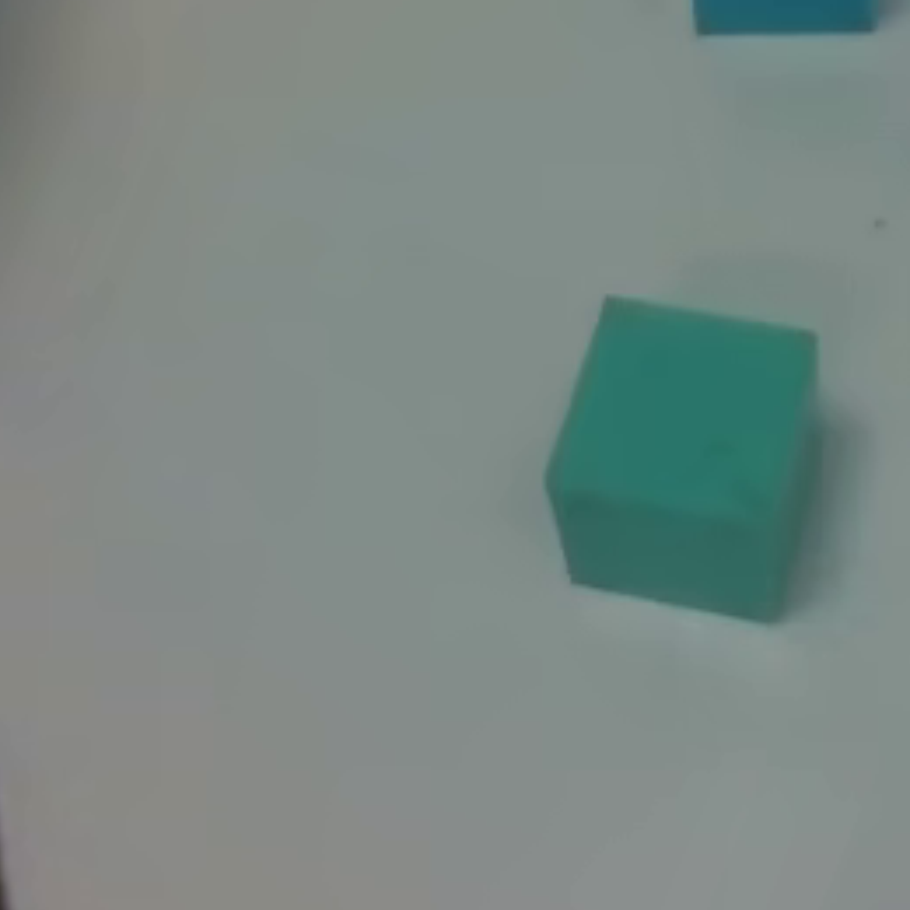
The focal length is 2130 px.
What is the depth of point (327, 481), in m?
0.415
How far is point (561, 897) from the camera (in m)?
0.362
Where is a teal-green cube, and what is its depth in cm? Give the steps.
Pixel: (680, 474)
Edges: (655, 600), (712, 315)
Apparent size = sqrt((712 - 655)**2 + (600 - 315)**2) = 291 px
True size ~ 5.4 cm
Depth = focal length * true size / apparent size = 2130 * 5.4 / 291 = 39.5 cm
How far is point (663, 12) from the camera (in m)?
0.489
